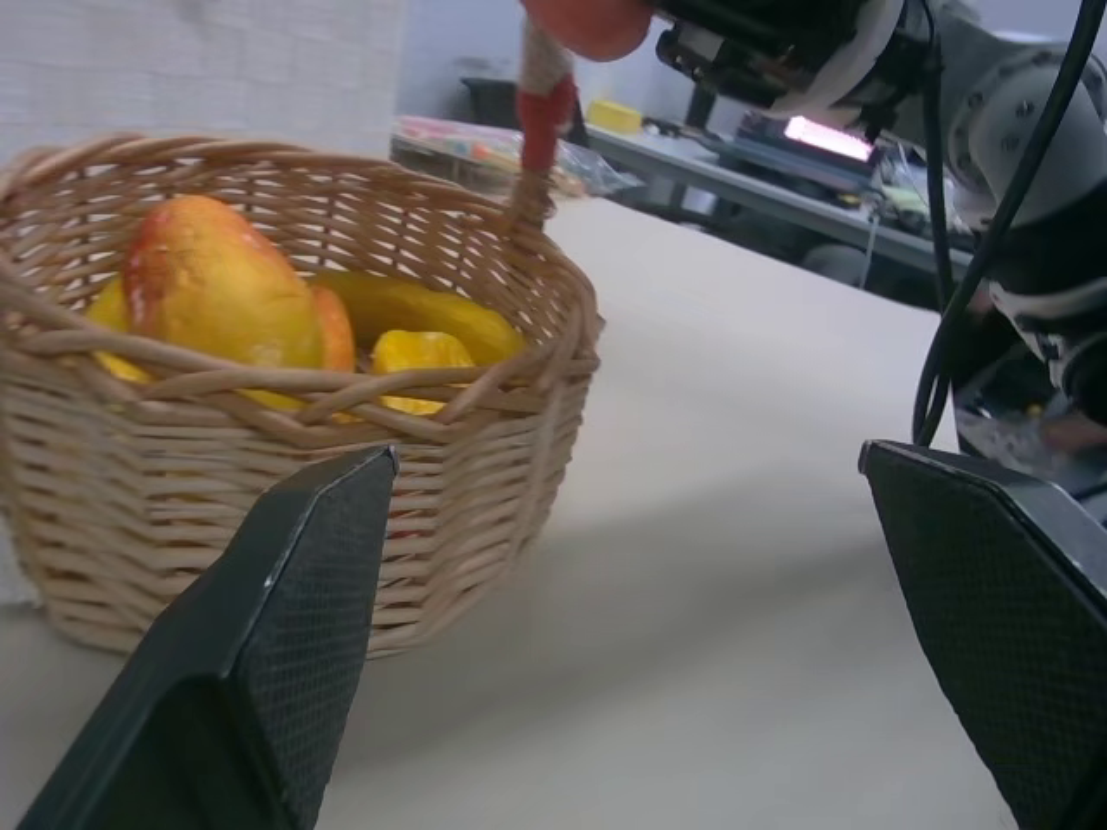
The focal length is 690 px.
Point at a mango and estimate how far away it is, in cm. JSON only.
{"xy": [210, 286], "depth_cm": 20.8}
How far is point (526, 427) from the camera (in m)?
0.201
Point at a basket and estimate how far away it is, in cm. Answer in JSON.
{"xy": [128, 483], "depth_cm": 16.6}
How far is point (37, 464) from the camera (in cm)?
17.1
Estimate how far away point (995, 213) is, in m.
0.251
